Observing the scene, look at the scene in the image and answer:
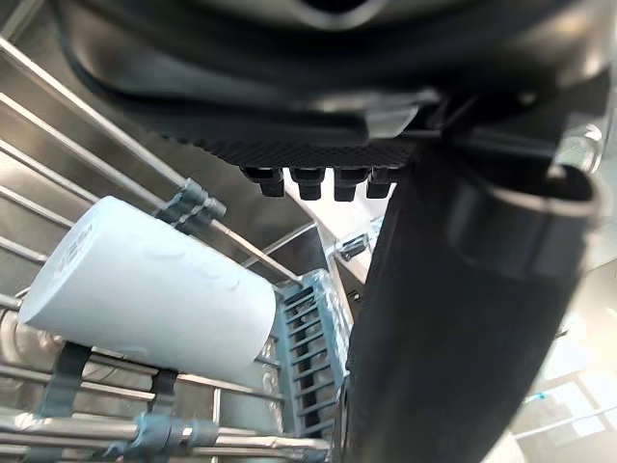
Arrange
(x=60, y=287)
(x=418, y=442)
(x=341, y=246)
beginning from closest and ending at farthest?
(x=418, y=442), (x=60, y=287), (x=341, y=246)

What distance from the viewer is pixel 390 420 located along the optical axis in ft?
0.207

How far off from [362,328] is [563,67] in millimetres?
58

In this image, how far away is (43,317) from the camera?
121mm

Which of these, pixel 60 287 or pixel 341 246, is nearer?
pixel 60 287

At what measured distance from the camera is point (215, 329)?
0.548 ft

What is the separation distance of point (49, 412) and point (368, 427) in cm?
15.1

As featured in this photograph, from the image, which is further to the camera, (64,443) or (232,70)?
(64,443)

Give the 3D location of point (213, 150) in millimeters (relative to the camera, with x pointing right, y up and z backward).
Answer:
(-25, 22, -67)

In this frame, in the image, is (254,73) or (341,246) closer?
(254,73)

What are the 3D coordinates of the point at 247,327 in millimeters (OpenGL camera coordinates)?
(-47, -50, -180)

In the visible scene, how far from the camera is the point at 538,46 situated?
0.038 m

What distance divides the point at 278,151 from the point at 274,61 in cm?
2.5

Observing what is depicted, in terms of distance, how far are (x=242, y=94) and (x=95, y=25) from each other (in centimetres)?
2.1

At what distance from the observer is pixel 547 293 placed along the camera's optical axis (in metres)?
0.043

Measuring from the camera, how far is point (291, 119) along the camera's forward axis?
0.050 metres

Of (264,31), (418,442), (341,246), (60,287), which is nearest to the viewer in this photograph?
(264,31)

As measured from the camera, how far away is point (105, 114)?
0.254 m

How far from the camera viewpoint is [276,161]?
7.3 cm

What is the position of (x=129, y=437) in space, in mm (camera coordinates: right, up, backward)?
(-92, -90, -135)

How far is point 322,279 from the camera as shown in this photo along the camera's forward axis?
368mm
